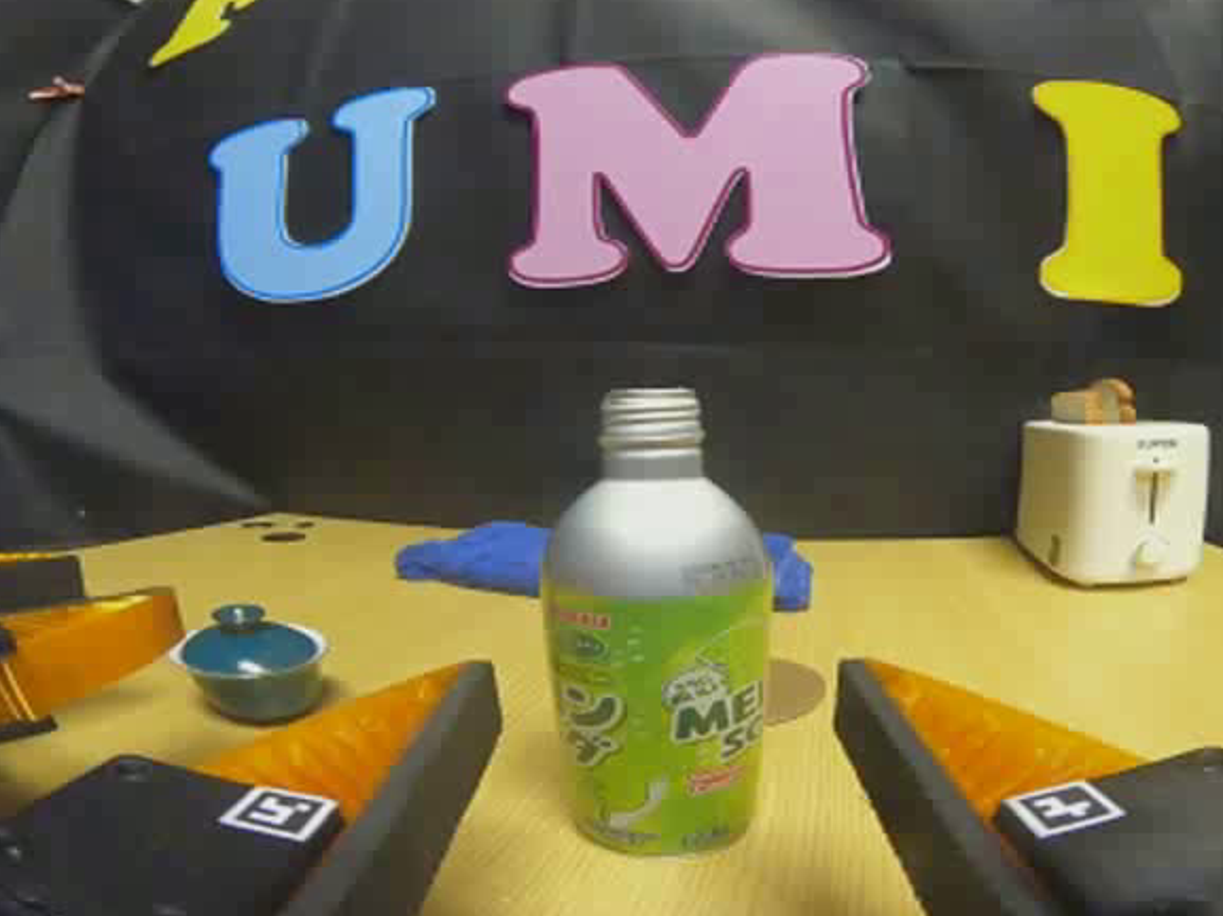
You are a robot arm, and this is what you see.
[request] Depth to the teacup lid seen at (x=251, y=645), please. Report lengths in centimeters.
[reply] About 27.8cm from the camera.
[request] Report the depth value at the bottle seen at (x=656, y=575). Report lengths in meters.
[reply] Roughly 0.168m from the viewpoint.
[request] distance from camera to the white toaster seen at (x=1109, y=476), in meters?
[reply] 0.436m, roughly.
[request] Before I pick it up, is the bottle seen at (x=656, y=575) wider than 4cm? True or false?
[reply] True.
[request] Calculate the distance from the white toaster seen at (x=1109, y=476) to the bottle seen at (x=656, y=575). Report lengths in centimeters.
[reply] Somewhere around 43.6cm.
